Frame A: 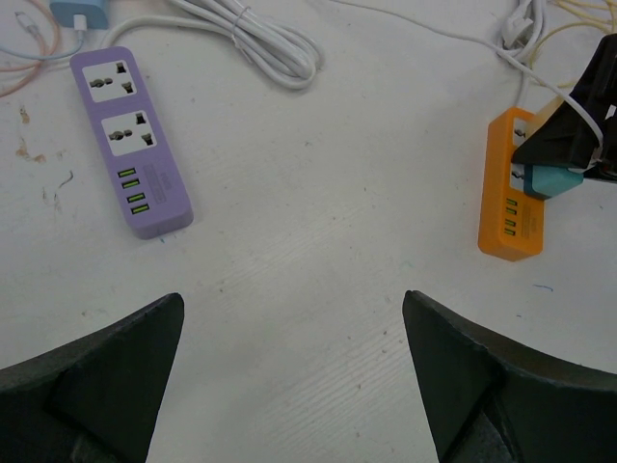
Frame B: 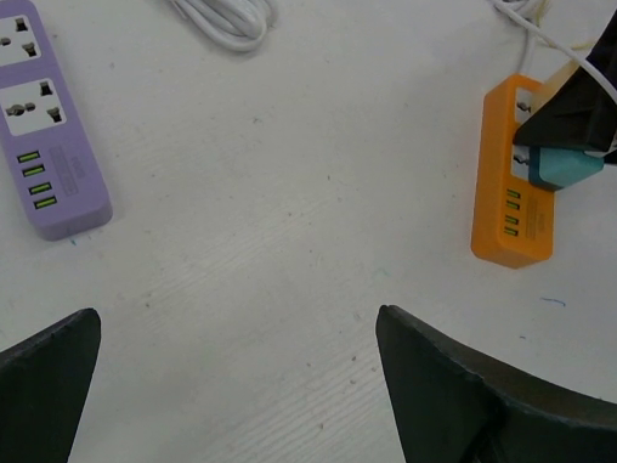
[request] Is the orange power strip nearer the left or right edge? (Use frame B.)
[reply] Right.
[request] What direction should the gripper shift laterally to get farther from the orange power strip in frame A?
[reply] Left.
